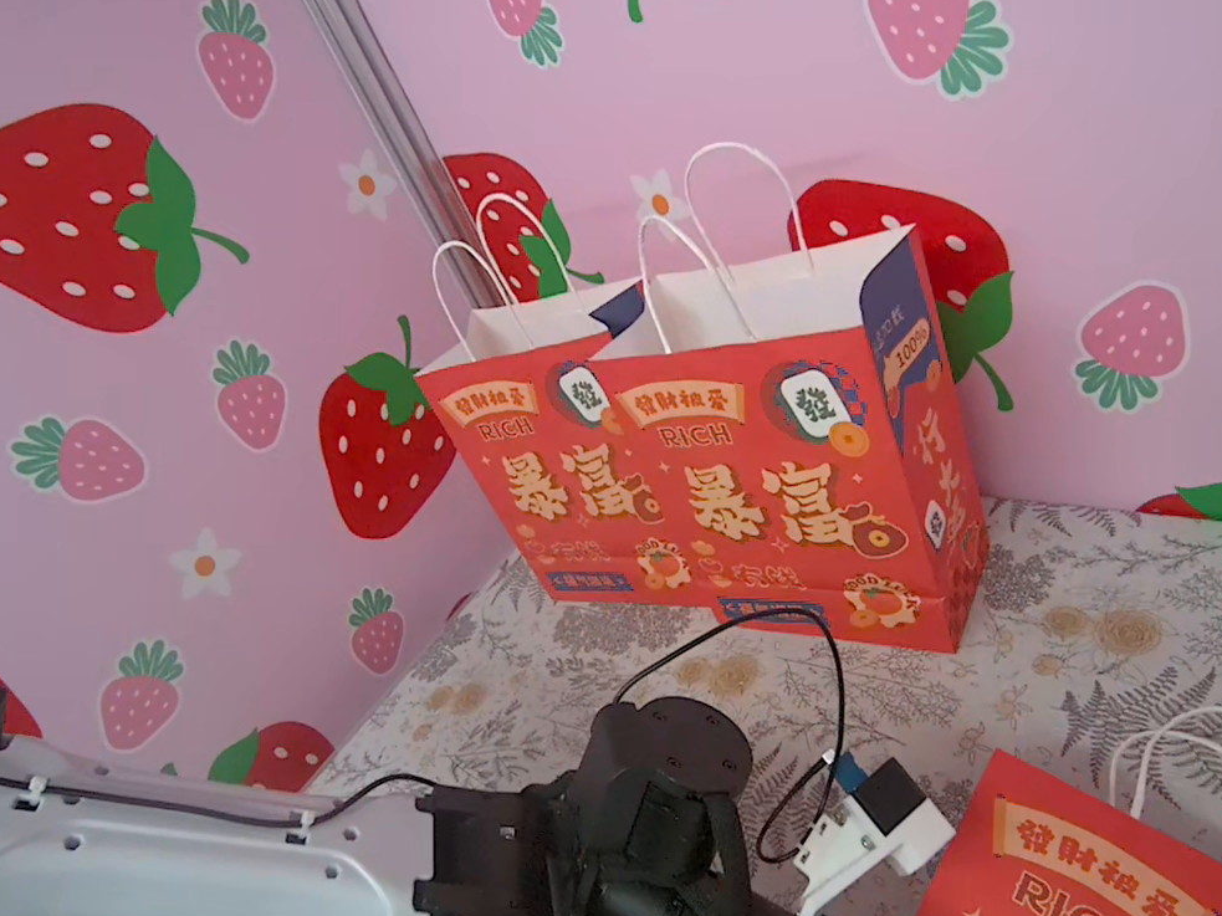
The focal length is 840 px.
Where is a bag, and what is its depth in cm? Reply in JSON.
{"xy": [791, 408], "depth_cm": 53.8}
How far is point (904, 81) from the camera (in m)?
0.56
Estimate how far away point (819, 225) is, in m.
0.67
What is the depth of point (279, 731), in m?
0.88
